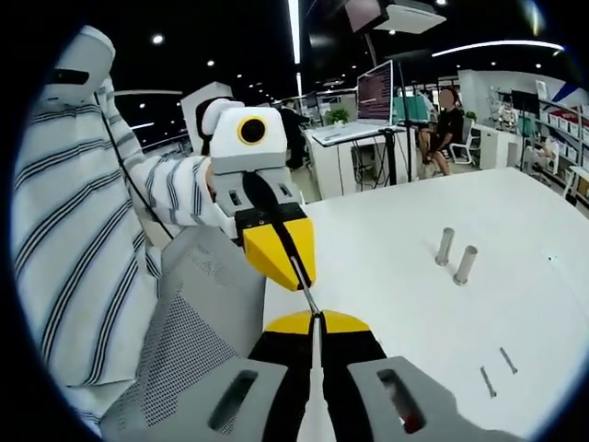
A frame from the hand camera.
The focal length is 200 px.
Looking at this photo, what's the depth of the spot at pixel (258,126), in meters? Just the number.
0.152
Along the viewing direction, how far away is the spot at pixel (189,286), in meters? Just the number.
0.228
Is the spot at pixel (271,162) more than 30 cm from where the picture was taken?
no
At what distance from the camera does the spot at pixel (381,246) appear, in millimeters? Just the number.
352
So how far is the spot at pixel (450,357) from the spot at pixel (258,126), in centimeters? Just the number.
32.5
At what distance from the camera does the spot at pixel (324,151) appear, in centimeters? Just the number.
197.8
